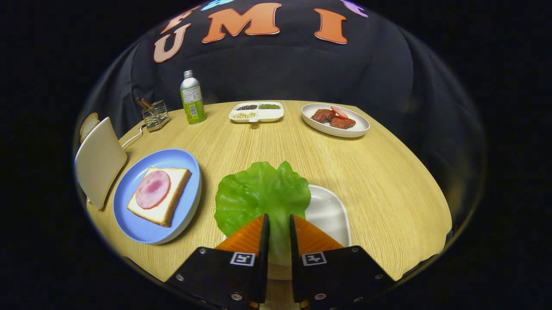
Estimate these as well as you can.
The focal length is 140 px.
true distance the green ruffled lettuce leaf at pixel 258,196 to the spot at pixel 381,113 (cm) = 78.4
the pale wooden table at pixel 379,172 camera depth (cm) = 22.4
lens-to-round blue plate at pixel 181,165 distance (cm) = 21.1
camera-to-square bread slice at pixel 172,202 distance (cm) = 14.4
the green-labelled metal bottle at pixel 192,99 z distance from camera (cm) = 31.5
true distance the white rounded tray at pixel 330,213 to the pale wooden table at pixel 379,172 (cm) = 15.4
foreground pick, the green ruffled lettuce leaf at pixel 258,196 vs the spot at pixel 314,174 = green ruffled lettuce leaf at pixel 258,196
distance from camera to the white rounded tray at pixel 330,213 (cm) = 15.9
